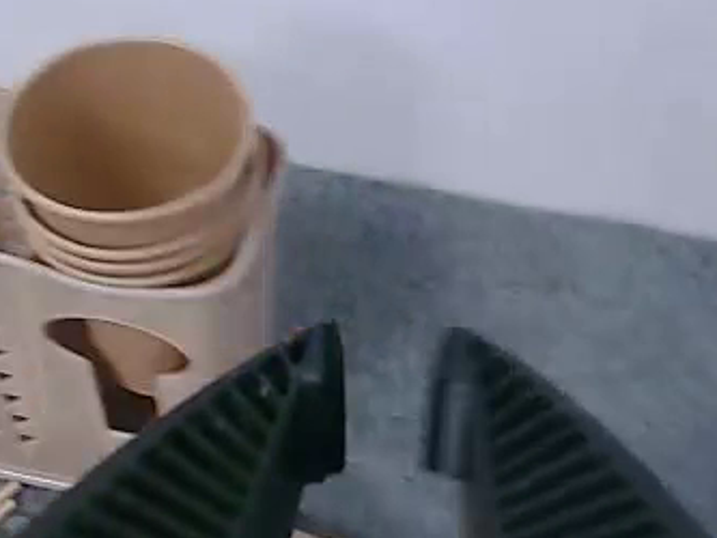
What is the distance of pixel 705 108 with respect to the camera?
459 mm

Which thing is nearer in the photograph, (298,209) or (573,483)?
(573,483)

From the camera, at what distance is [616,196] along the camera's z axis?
51.2 centimetres

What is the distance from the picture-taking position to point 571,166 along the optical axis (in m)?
0.502

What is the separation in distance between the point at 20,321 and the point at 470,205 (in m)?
0.258

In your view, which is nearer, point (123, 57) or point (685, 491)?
point (123, 57)

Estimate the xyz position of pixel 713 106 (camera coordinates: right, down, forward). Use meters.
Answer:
(0.172, -0.078, 0.457)

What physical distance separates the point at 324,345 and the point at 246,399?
0.048 feet

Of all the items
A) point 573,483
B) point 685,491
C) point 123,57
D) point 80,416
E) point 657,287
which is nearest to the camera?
point 573,483

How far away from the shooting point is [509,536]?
92mm

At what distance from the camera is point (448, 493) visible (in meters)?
0.422

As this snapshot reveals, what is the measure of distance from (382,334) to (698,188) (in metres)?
0.184

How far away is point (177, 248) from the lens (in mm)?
293

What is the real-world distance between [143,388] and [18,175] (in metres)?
0.101

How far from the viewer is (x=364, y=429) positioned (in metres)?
0.437

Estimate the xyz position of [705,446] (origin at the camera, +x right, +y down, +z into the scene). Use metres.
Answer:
(0.157, 0.080, 0.442)

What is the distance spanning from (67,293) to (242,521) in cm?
22.5

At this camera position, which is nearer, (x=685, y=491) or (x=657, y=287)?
(x=685, y=491)

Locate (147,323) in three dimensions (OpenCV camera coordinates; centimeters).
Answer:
(-6.6, 1.7, 31.3)

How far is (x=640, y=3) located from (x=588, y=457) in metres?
0.364

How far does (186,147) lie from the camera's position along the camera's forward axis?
33.8 centimetres

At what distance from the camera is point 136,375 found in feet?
1.154

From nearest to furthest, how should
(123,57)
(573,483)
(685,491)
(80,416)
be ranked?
(573,483) → (123,57) → (80,416) → (685,491)
